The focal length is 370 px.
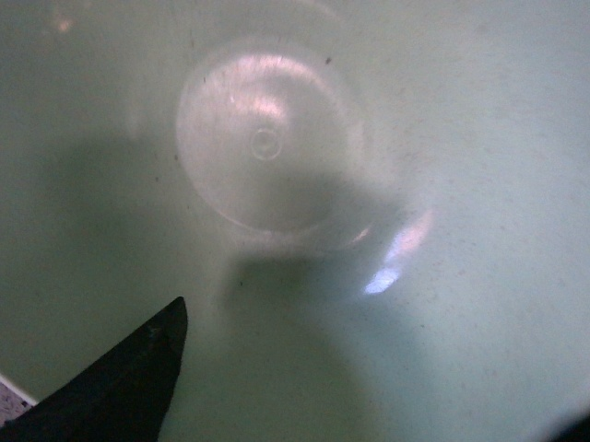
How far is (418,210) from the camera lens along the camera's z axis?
0.390ft

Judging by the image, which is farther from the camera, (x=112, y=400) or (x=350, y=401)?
(x=350, y=401)

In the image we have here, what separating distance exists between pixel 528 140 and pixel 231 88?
0.295 feet

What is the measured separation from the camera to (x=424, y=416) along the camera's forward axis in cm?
10.7

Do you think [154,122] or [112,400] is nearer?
[112,400]

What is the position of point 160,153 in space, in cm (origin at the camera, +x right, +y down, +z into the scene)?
(-4.2, -2.3, 11.5)

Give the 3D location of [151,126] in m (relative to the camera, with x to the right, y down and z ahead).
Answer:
(-0.045, -0.031, 0.114)

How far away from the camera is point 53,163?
99 mm

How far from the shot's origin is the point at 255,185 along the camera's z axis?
11.9cm

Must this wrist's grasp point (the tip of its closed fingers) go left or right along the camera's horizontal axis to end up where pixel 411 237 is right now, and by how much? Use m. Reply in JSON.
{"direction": "right", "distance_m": 0.030}

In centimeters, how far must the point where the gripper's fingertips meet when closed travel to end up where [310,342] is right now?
2.3

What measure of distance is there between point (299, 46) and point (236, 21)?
2.0 cm

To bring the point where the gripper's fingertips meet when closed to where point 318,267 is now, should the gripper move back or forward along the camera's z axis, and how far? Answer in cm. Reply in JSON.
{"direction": "forward", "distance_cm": 2.3}

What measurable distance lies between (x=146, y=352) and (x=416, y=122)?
99 mm

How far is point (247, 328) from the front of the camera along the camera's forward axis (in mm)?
115

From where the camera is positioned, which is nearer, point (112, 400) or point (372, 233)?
point (112, 400)

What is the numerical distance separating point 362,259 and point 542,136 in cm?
6.4

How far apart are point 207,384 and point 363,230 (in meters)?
0.07

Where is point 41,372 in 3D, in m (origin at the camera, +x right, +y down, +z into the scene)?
(-0.056, 0.032, 0.079)

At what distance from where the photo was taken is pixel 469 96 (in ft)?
0.36

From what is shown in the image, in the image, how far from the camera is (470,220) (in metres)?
0.12

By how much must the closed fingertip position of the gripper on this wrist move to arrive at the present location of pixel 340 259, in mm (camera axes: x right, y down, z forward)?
(7, -11, 22)

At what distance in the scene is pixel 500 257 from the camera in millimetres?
112

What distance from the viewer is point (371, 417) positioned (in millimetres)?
108
